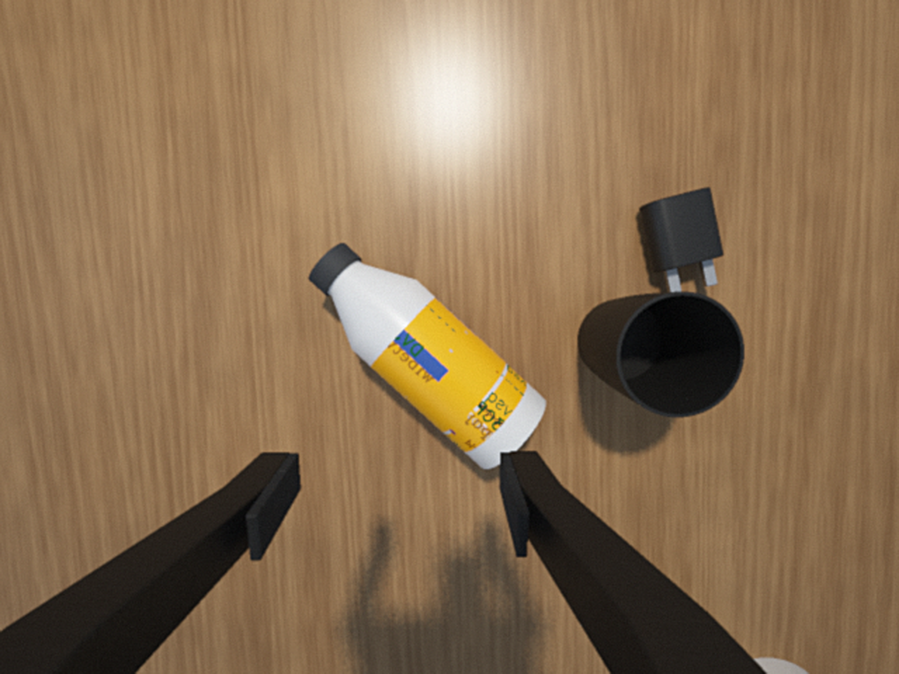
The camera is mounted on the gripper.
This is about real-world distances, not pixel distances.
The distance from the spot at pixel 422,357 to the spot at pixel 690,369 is 15 cm.
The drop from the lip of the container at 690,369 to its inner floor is 7 cm.
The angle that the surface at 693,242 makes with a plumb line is 90 degrees.
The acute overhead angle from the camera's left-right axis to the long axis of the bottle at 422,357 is 43 degrees.
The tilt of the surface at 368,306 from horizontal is 27 degrees.
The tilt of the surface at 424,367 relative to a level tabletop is 5 degrees.
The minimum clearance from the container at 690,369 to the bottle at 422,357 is 3 cm.
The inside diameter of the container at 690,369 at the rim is 6 cm.
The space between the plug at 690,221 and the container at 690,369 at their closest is 1 cm.
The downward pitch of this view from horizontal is 85 degrees.
